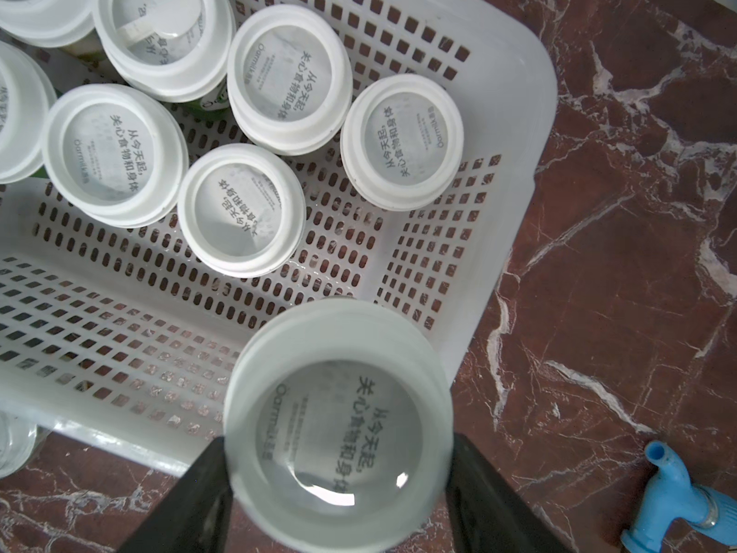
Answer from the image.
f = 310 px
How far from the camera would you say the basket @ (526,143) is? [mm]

168 mm

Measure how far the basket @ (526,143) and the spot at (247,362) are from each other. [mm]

167 mm

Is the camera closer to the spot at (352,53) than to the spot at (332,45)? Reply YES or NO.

NO

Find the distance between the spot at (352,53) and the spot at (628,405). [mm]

371 mm

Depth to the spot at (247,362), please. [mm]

83 mm

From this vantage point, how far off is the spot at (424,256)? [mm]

211 mm

